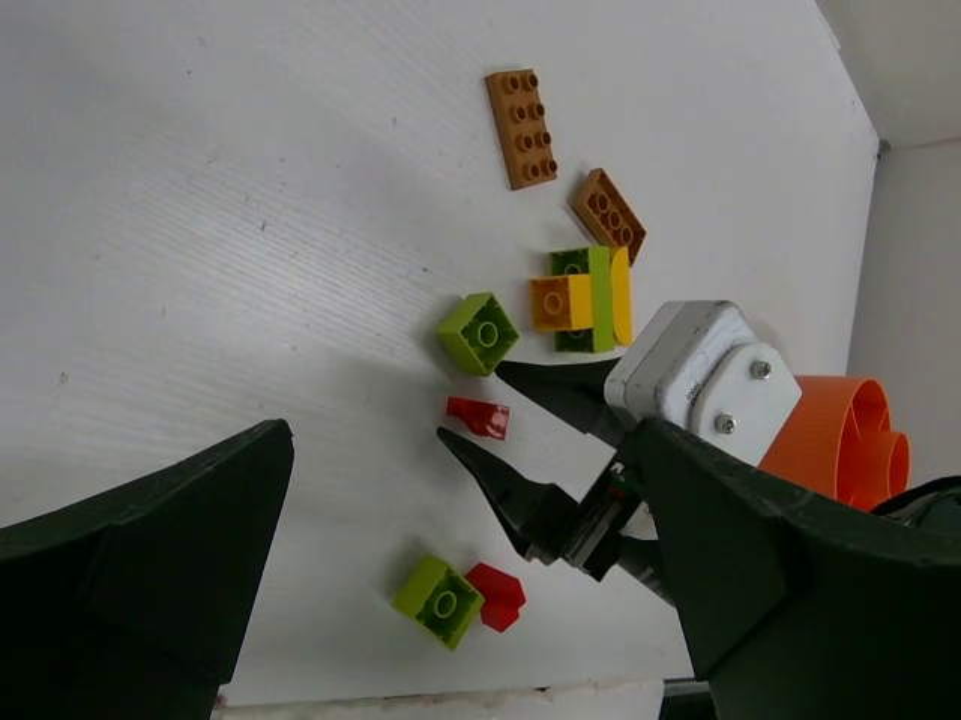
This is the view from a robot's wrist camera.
If you push the yellow lego near x=562, y=306 sideways from its left side, as seen from the camera, does it move away from the gripper or toward the gripper?
Answer: away from the gripper
Ranking the objects by how close they appear to the image's bottom edge, closest first, does the green brick near x=436, y=599 rank above the yellow lego near x=562, y=306?
Answer: yes
